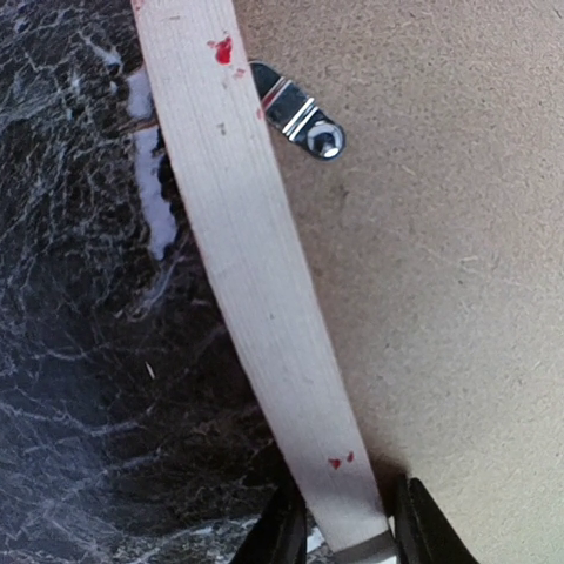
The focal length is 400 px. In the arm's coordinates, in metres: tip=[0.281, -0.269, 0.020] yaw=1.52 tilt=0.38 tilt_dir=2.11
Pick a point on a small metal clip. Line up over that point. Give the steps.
Small metal clip: at (293, 112)
Where the gripper would land: (350, 497)
Offset right in the image ≈ -0.011 m
Offset up in the image ≈ 0.089 m
Image right, in the arm's axes = (cos(yaw), sin(yaw)) = (cos(1.52), sin(1.52)) = (0.051, 0.999)
Image up, in the arm's axes = (-sin(yaw), cos(yaw)) = (-0.999, 0.051)
Move = offset right * image right + offset up * image up = -0.011 * (0.051, 0.999) + 0.089 * (-0.999, 0.051) = (-0.089, -0.006) m
Goal = tip + move = (0.281, -0.269) + (-0.089, -0.006) = (0.192, -0.275) m
Length of the move = sqrt((-0.089)^2 + (-0.006)^2) = 0.089 m
Lined up before the move (within 0.02 m)? 0.089 >= 0.02, so no
